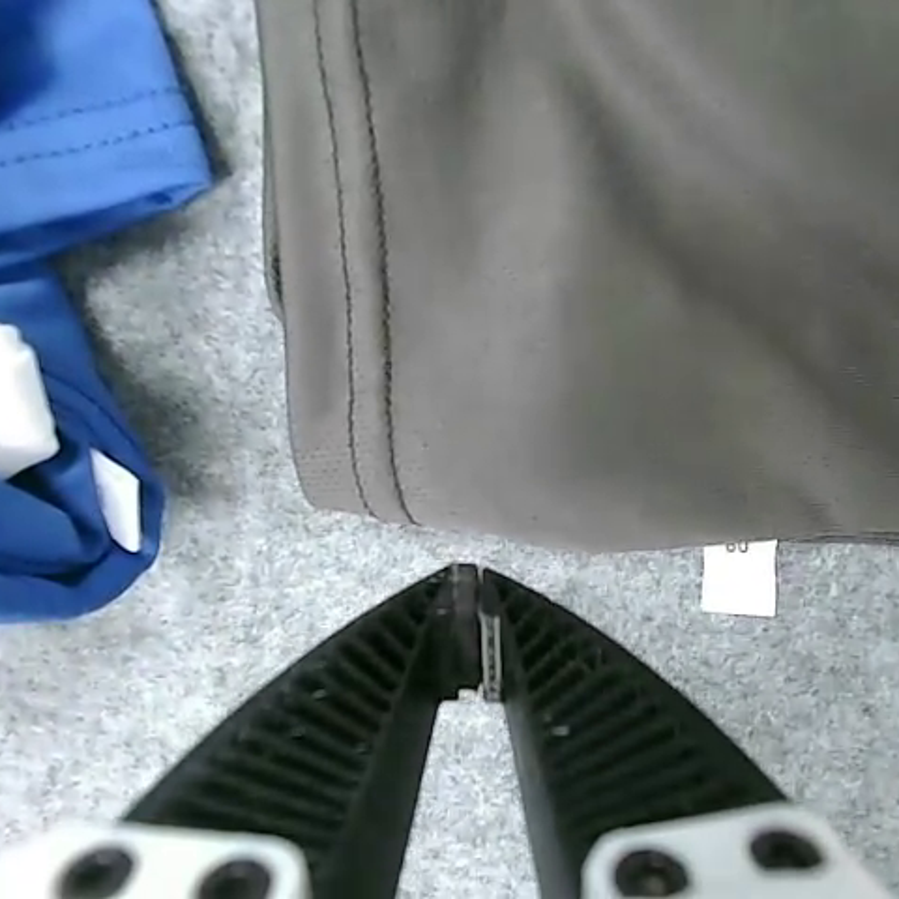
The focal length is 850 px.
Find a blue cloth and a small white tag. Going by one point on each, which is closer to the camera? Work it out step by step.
Blue cloth: at (57, 130), depth ≈ 14.4 cm
Small white tag: at (740, 577), depth ≈ 18.2 cm
Comparison: 14.4 < 18.2
Closer: blue cloth
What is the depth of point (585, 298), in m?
0.159
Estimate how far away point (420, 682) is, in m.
0.111
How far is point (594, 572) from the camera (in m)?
0.182
